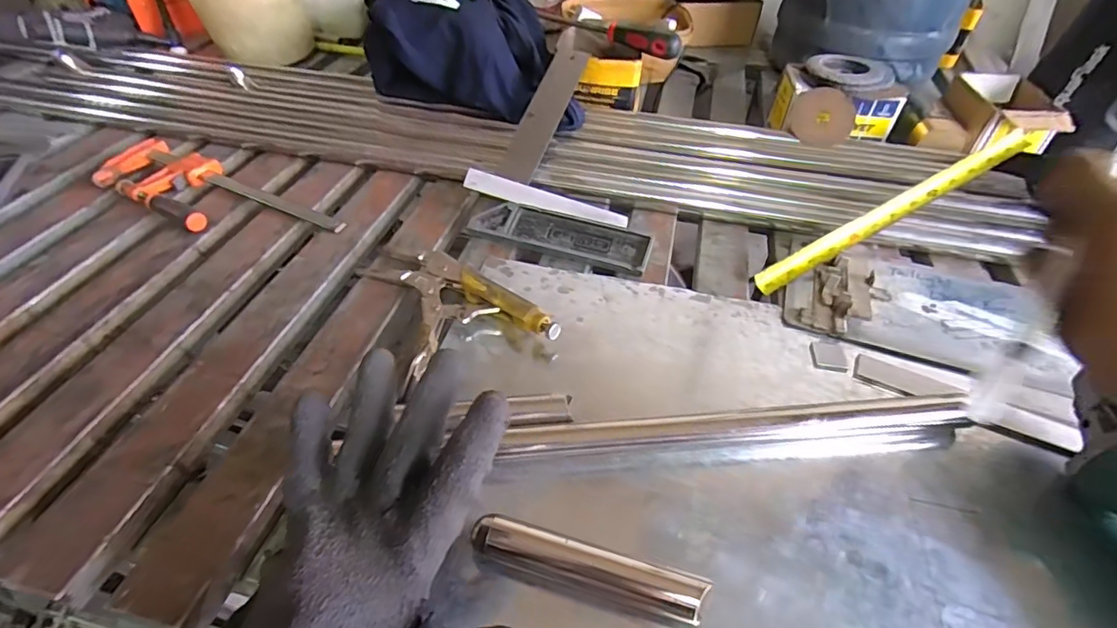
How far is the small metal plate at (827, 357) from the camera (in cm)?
43.6
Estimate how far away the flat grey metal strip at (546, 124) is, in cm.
61.1
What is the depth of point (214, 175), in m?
0.55
